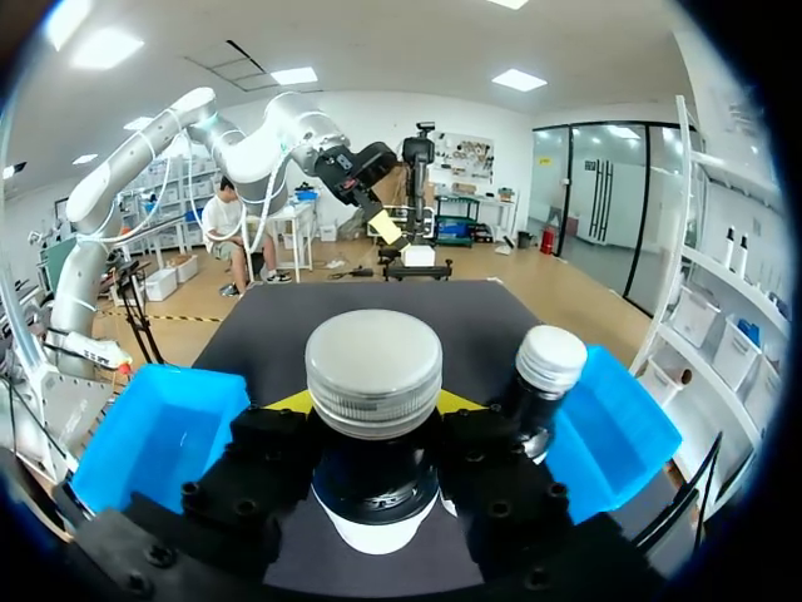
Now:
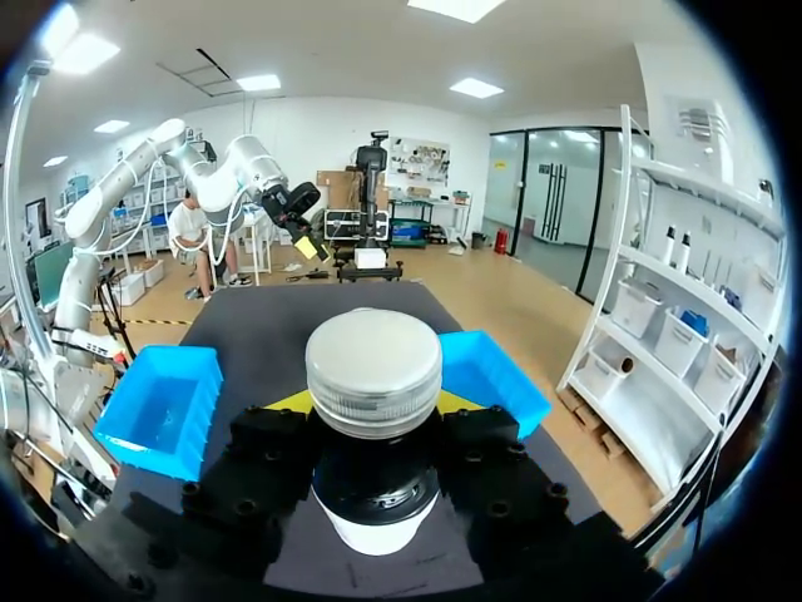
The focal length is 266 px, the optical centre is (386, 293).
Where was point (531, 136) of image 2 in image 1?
[575, 131]
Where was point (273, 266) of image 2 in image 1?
[315, 263]
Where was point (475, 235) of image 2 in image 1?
[521, 234]
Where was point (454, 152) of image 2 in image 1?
[498, 147]
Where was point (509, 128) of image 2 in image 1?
[552, 123]
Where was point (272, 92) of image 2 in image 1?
[309, 86]
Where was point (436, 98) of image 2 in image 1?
[478, 91]
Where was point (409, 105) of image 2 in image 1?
[450, 99]
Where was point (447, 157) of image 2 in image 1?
[492, 153]
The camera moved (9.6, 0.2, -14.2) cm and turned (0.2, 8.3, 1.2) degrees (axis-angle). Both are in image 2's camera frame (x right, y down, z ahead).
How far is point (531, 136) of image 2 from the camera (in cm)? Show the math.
Same point in image 1: (575, 131)
Lens distortion: too large to triangulate
Depth ~ 327.2 cm
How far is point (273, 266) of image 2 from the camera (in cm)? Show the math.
Same point in image 1: (315, 263)
Lens distortion: too large to triangulate
Depth ~ 308.2 cm
